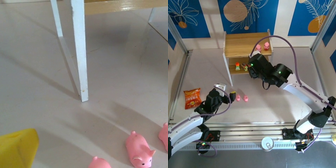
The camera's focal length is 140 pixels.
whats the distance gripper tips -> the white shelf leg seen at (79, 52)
10.1 centimeters
